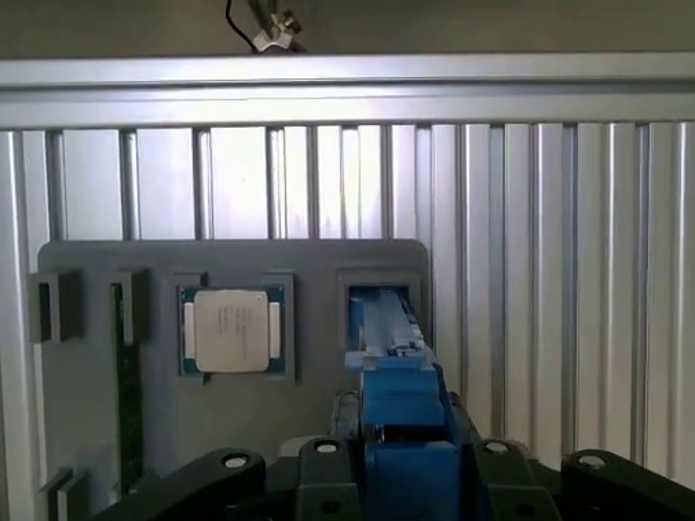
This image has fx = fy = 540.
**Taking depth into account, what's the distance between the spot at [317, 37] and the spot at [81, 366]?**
Approximately 93.6cm

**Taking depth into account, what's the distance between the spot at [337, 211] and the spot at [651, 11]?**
Approximately 111.7cm

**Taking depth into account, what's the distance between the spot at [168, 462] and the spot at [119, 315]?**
Approximately 8.9cm

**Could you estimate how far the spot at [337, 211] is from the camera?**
Approximately 29.3cm

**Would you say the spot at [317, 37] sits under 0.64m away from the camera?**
No

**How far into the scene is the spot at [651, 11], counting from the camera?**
Approximately 107.6cm

